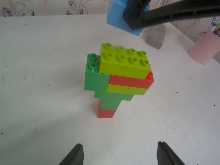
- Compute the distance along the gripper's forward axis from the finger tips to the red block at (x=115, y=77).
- 61 millimetres in the pointing direction.
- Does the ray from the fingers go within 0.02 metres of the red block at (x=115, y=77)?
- nope
